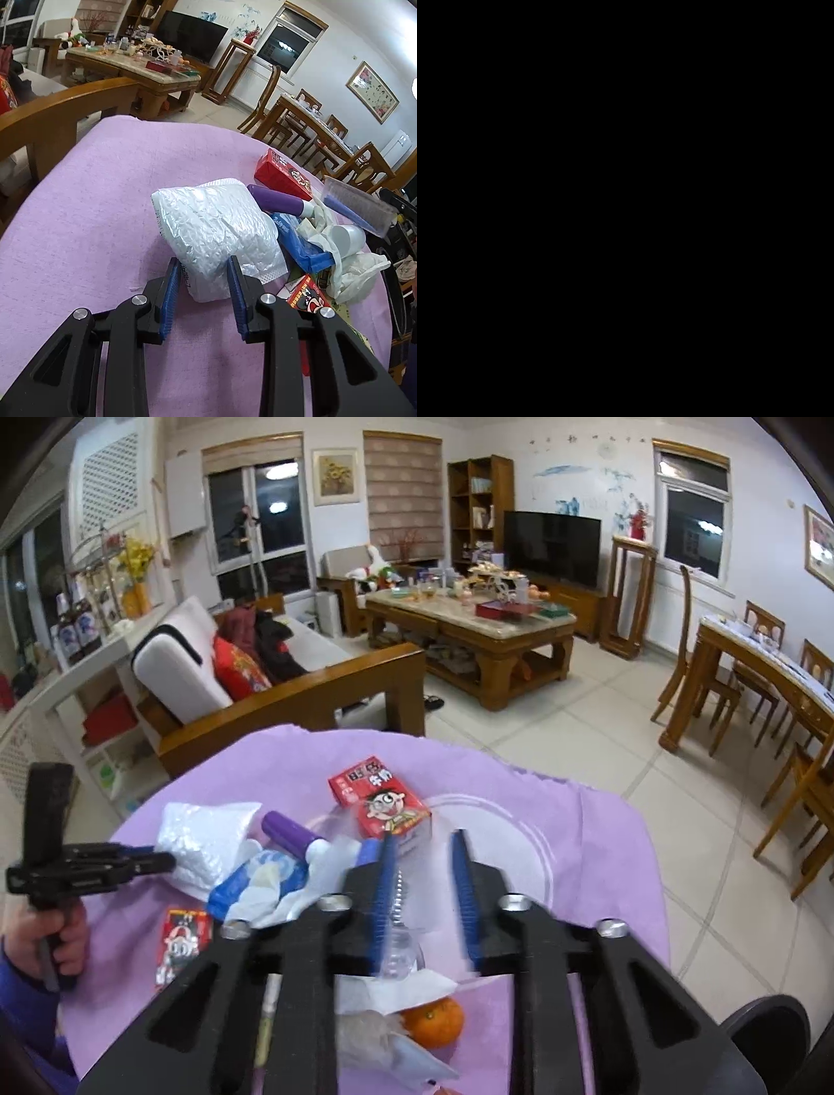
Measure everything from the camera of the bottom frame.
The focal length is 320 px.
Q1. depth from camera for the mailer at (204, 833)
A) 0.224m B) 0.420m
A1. A

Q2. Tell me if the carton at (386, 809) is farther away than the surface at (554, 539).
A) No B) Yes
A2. A

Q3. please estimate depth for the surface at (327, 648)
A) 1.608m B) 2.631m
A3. A

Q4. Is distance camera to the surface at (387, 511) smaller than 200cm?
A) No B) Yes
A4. A

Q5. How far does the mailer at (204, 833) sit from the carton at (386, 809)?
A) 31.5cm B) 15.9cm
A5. B

